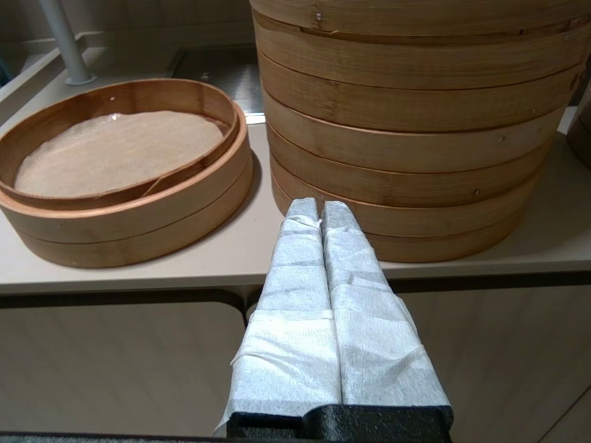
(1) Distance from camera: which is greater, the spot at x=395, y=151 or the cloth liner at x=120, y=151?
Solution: The cloth liner at x=120, y=151.
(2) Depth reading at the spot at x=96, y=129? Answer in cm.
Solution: 50.1 cm.
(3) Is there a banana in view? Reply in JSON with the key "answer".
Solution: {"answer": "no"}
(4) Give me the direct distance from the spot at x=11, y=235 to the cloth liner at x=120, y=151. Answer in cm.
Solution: 14.5 cm.
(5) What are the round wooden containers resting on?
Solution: a light-coloured countertop
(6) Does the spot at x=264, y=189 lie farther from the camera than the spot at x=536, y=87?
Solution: Yes.
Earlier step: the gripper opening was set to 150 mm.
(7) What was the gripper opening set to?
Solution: The gripper opening was set to 150 mm.
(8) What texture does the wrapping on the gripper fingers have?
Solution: The white wrapping looks wrinkled and papery, like overlapping tape.
